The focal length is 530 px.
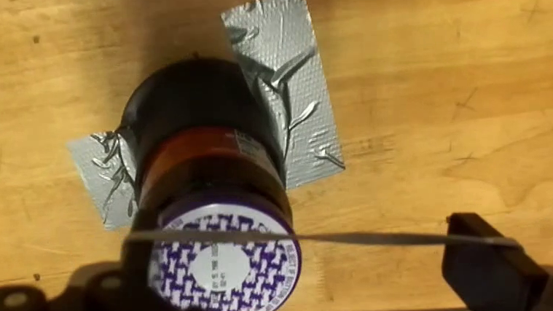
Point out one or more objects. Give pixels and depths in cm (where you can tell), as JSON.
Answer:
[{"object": "purple-and-white patterned lid", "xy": [220, 276], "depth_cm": 21.9}, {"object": "black round holder", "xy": [194, 93], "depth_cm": 28.5}, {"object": "thin tan rubber band", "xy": [377, 238]}]

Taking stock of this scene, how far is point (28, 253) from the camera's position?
350 mm

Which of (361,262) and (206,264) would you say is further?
(361,262)

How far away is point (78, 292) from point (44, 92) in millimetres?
225

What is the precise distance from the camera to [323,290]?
1.325ft

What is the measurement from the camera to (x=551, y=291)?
12.1cm

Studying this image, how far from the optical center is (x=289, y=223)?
0.724 ft

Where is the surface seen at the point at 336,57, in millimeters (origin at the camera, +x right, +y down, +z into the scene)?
(35, -59, 329)

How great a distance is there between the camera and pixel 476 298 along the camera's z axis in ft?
0.496

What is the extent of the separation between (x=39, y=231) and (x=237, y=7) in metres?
0.198

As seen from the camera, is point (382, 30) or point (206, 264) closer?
point (206, 264)

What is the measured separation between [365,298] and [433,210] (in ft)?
0.275

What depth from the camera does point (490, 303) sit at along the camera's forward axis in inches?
5.69

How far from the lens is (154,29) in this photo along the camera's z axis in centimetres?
30.2

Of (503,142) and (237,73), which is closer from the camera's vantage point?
(237,73)

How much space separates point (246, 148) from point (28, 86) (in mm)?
150

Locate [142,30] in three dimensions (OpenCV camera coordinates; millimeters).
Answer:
(-77, -72, 302)

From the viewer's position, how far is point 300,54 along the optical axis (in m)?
0.325
